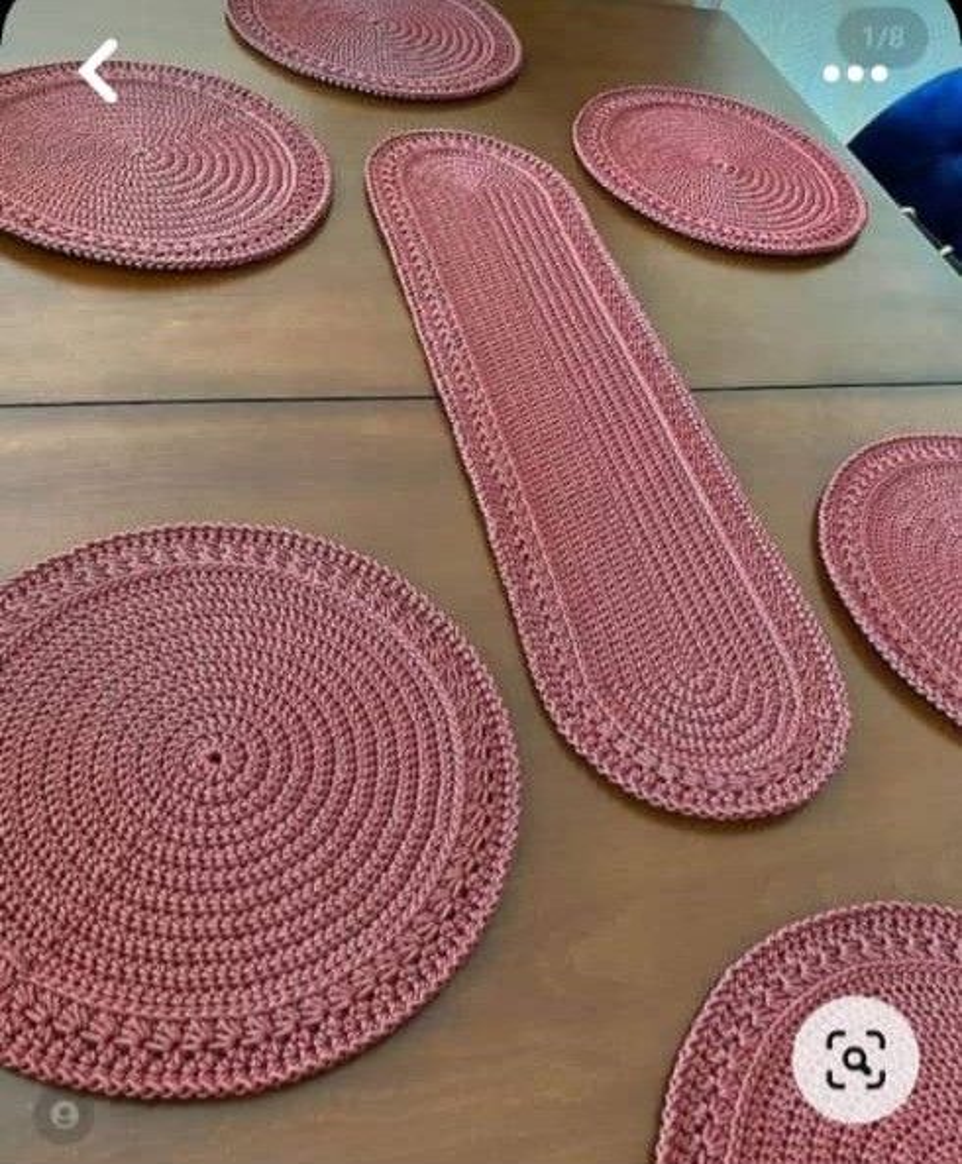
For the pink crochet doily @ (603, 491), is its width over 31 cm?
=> No.
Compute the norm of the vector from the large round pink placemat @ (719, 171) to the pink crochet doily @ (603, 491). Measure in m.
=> Roughly 0.579 m.
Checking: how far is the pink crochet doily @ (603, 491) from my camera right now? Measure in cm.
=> It's roughly 189.6 cm from the lens.
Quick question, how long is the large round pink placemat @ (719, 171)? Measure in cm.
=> Maybe 34.7 cm.
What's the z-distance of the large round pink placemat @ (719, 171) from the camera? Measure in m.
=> Depth: 2.302 m.
